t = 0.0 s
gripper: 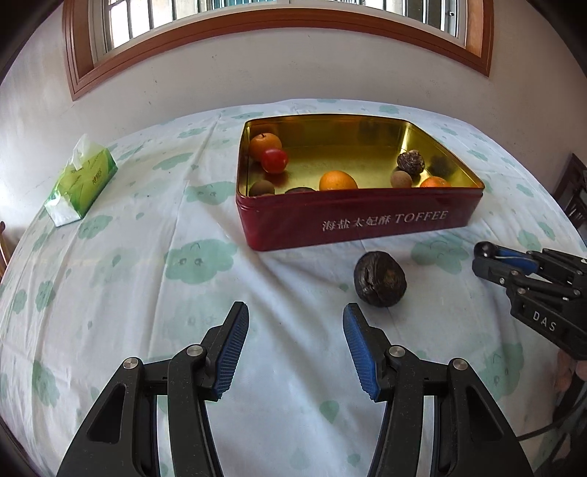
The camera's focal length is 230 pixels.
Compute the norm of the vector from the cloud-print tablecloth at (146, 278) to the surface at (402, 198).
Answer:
21 centimeters.
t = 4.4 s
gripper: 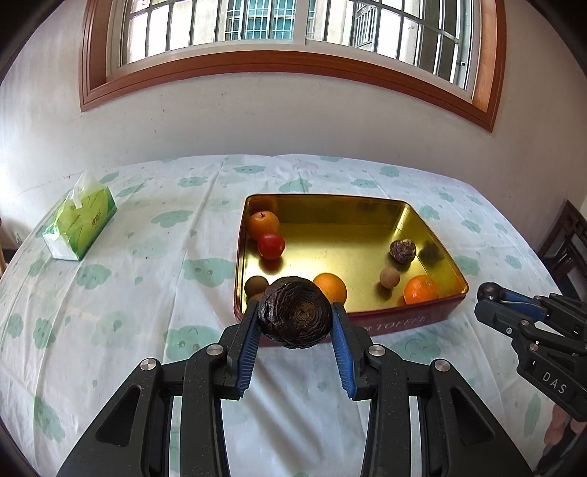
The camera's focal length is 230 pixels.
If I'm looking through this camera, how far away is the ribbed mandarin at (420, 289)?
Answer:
21 centimeters.
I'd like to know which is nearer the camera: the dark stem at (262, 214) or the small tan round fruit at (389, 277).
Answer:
The small tan round fruit.
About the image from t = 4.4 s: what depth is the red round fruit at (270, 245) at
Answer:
25 centimeters.
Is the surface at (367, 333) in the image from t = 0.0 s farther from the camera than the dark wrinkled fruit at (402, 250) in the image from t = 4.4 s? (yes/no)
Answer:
No.
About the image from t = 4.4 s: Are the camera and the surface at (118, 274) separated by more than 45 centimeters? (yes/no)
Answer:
No.
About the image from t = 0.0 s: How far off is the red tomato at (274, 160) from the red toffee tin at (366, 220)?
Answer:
12 centimeters.
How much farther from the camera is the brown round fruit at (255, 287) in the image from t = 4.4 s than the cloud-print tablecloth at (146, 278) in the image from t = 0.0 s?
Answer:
5 centimeters.
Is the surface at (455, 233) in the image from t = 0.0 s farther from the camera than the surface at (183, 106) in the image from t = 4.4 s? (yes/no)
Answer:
No.
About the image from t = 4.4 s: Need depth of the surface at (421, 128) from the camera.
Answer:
59 centimeters.
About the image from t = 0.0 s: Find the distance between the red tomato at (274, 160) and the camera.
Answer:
23 centimeters.
